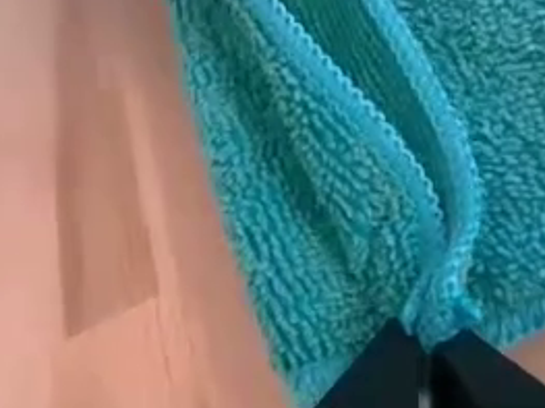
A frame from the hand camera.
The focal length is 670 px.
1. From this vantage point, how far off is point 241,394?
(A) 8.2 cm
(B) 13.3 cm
B
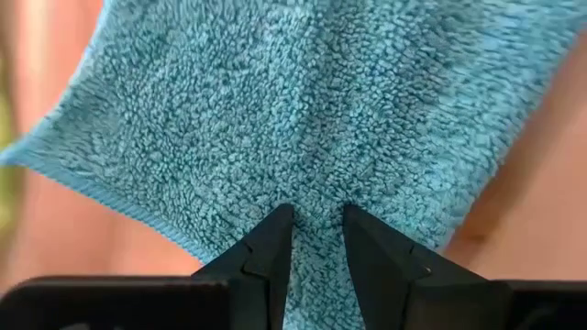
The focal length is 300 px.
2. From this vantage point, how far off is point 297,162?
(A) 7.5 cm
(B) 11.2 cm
B
